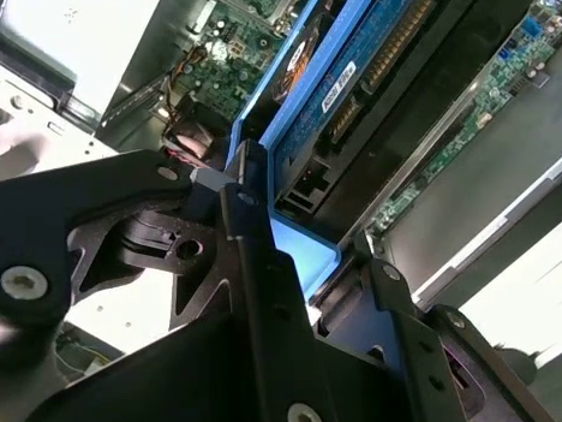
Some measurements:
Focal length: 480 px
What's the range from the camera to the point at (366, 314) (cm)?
11.5
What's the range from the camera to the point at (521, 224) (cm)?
28.8
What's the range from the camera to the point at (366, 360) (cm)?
9.4
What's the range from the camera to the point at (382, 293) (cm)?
11.8
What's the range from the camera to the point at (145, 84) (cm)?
36.5
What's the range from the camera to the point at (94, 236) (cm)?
9.0
